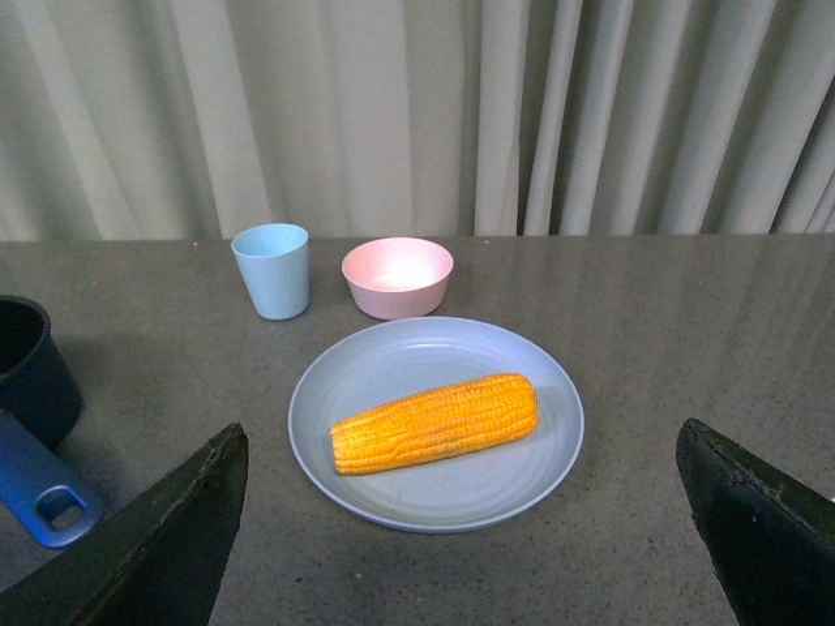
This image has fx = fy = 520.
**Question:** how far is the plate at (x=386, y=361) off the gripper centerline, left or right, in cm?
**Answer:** Compared with the fingertips, the plate at (x=386, y=361) sits off to the side by 3.7 cm left.

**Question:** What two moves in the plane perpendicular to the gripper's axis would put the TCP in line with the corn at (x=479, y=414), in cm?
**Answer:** In the end effector's frame, pointing the fingers straight at the corn at (x=479, y=414) calls for a shift of 3.5 cm right and 17.4 cm down.

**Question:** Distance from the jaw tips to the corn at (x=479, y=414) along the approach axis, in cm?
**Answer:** Measured along the approach axis, the fingertips are short of the corn at (x=479, y=414) by 21.1 cm.

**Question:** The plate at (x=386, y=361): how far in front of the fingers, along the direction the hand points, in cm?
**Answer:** Looking down the gripper's axis, the fingertips are behind the plate at (x=386, y=361) by 31.6 cm.

